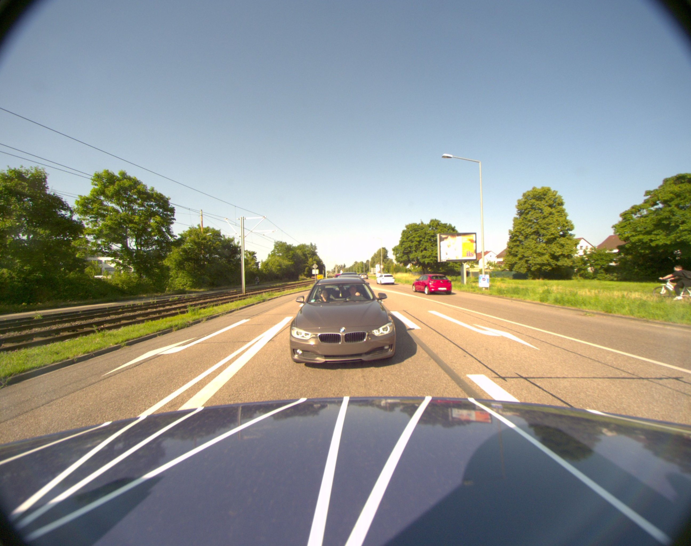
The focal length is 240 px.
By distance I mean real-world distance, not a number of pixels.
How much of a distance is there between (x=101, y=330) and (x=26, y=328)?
3.76m

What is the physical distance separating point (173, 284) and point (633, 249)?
5387 centimetres

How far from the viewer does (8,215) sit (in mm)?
15601

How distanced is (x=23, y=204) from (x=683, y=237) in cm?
4876

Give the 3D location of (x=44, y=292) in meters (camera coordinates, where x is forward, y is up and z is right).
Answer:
(16.84, -1.17, -20.99)

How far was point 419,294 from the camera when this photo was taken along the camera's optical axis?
18.2m

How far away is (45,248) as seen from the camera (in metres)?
16.3

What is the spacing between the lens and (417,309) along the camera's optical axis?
35.7 feet

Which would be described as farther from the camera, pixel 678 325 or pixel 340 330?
pixel 678 325

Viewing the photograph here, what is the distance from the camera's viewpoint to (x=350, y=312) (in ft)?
15.1

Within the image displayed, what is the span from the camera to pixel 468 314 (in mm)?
9507

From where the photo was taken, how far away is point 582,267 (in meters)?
38.8

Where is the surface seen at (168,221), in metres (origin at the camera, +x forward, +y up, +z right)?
(26.93, 5.98, -19.74)

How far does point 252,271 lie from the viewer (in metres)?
46.9

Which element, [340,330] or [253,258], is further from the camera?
[253,258]

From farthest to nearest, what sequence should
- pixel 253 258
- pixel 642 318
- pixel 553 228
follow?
pixel 253 258, pixel 553 228, pixel 642 318

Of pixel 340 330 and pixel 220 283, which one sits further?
pixel 220 283

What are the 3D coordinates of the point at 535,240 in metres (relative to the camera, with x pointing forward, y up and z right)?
(37.60, 5.40, 29.19)

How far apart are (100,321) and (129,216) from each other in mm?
15661

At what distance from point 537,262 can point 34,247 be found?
5345 centimetres

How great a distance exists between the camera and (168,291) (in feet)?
82.8

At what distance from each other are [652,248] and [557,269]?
13460mm

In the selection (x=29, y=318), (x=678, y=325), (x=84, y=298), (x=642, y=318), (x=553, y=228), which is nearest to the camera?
(x=678, y=325)
